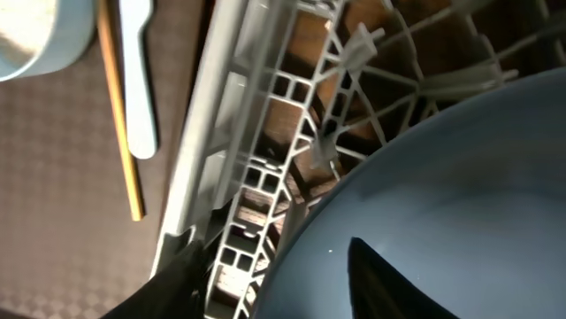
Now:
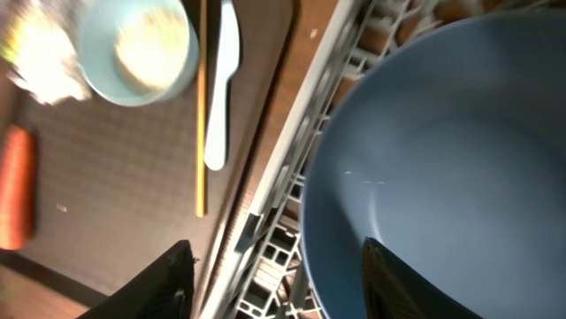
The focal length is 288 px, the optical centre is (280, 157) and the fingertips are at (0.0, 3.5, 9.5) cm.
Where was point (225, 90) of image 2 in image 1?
[140, 48]
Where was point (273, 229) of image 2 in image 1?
[229, 228]
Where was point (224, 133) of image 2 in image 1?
[147, 107]
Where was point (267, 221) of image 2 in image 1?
[215, 221]
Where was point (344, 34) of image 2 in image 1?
out of view
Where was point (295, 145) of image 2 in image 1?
[232, 118]
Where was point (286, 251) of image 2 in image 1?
[249, 253]
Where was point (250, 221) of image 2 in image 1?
[172, 240]
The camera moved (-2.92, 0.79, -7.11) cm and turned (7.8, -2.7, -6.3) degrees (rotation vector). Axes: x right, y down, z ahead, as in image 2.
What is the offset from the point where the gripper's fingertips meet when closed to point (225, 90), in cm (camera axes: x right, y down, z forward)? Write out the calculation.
Match in image 1: (140, 48)
Lens distortion: small
Without the rotation = (140, 48) rotated by (-7.8, 2.7, 6.3) degrees = (172, 80)
Disparity in x = 172 - 225 = -53 px
Pixels from centre = 172 - 280 = -108 px
Depth = (focal length · move right - pixels from centre · move ahead) / disparity = (288 · (-2.92) - (-108) · (-7.11)) / (-53) = (-840.96 - 767.88) / (-53) = -1608.84 / (-53) = 30.4 cm
Right of the camera = (x - centre x) · depth / focal length = (225 - 280) · 30.4 / 288 = -5.8 cm
Down from the camera = (y - centre y) · depth / focal length = (90 - 157) · 30.4 / 288 = -7.1 cm
From the fingertips = (right, down, depth) - fingertips = (-5.8, -7.1, 30.4) - (0.0, 3.5, 9.5) = (-5.8, -10.6, 20.9) cm
Between the fingers? no
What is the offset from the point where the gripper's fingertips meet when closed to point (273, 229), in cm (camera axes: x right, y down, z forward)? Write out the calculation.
Match in image 1: (229, 228)
Lens distortion: small
Without the rotation = (229, 228) rotated by (-7.8, 2.7, 6.3) degrees = (231, 265)
Disparity in x = 231 - 273 = -42 px
Pixels from centre = 231 - 280 = -49 px
Depth = (focal length · move right - pixels from centre · move ahead) / disparity = (288 · (-2.92) - (-49) · (-7.11)) / (-42) = (-840.96 - 348.39) / (-42) = -1189.35 / (-42) = 28.3 cm
Right of the camera = (x - centre x) · depth / focal length = (273 - 280) · 28.3 / 288 = -0.7 cm
Down from the camera = (y - centre y) · depth / focal length = (229 - 157) · 28.3 / 288 = 7.1 cm
From the fingertips = (right, down, depth) - fingertips = (-0.7, 7.1, 28.3) - (0.0, 3.5, 9.5) = (-0.7, 3.6, 18.8) cm
Between the fingers? no
